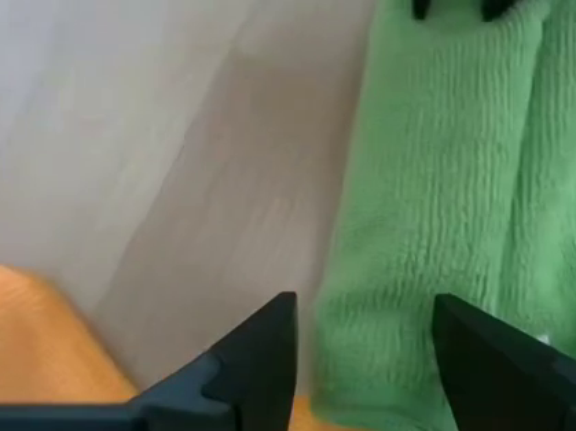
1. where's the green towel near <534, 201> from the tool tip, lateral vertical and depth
Right 5.3cm; up 2.3cm; forward 3.0cm.
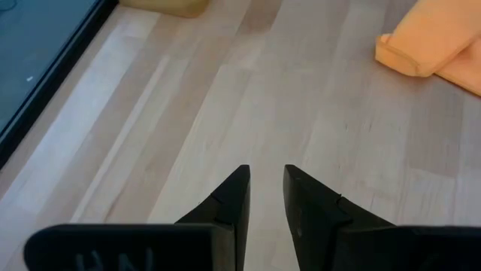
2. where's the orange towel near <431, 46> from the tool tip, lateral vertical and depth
Right 19.5cm; up 6.0cm; forward 18.4cm.
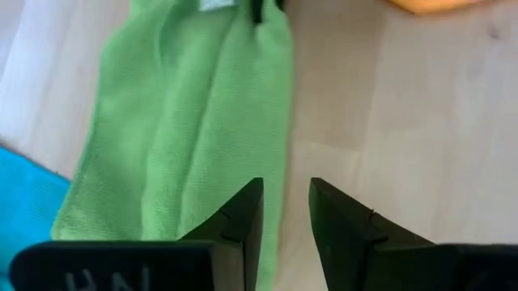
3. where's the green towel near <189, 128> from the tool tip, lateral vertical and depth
Left 5.4cm; up 1.2cm; forward 5.8cm.
